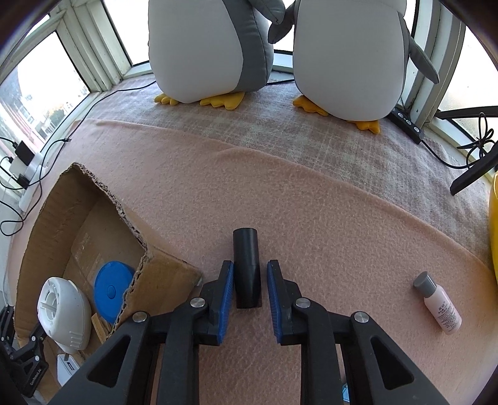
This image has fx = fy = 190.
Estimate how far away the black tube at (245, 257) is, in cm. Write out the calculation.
True size ≈ 5.2 cm
Edge pixels: (243, 227), (249, 308)
Size in the image = √((249 - 243)² + (308 - 227)²) = 81 px
Depth = focal length × true size / size in the image = 190 × 5.2 / 81 = 12.2 cm
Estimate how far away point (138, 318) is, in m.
0.064
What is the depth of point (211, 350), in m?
0.108
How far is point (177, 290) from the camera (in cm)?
10.1
